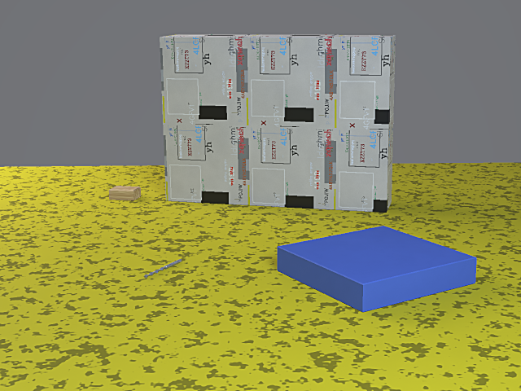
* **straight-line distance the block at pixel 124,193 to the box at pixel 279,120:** 221 millimeters
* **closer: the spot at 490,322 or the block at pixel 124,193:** The spot at 490,322
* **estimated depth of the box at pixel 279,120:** 1004 millimeters
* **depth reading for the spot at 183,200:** 1059 millimeters
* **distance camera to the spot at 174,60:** 1020 millimeters
